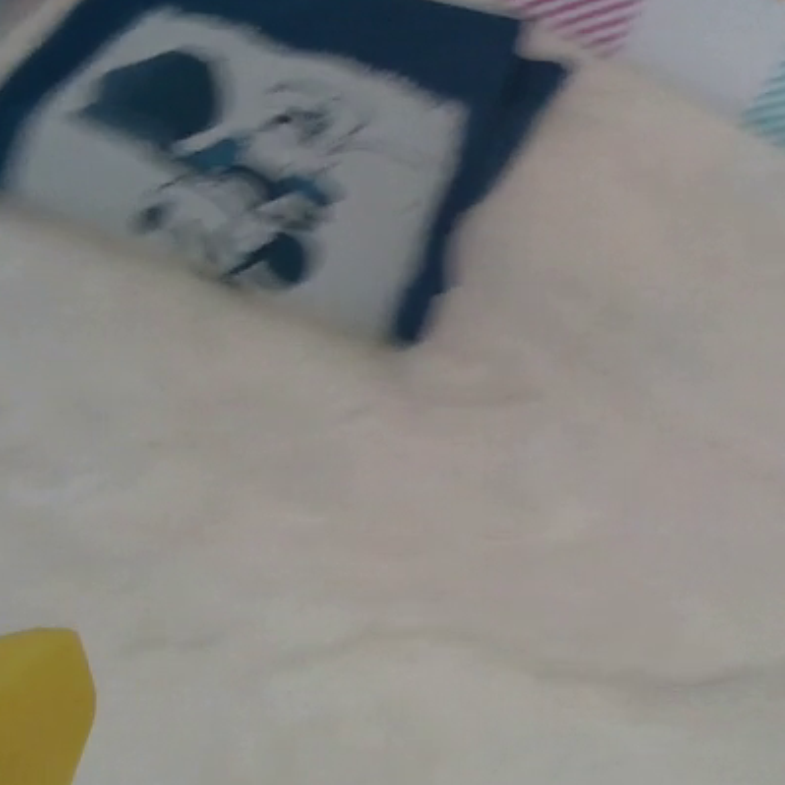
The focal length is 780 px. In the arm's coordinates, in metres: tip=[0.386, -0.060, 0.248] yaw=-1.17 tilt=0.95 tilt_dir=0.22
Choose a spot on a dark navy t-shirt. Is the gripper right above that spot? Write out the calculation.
Dark navy t-shirt: at (248, 140)
Spot straight below the gripper: (329, 738)
Gap right in the image: about -0.060 m
Gap up in the image: about 0.253 m
Image right, in the arm's axes = (cos(yaw), sin(yaw)) = (cos(-1.17), sin(-1.17)) = (0.390, -0.921)
Image up, in the arm's axes = (-sin(yaw), cos(yaw)) = (0.921, 0.390)
Move = gap right * image right + gap up * image up = -0.060 * (0.390, -0.921) + 0.253 * (0.921, 0.390) = (0.210, 0.154) m
New position = tip + move = (0.386, -0.060) + (0.210, 0.154) = (0.596, 0.094) m
Length of the move = sqrt(0.210^2 + 0.154^2) = 0.260 m
Lined up (within 0.02 m)? 0.260 >= 0.02, so no
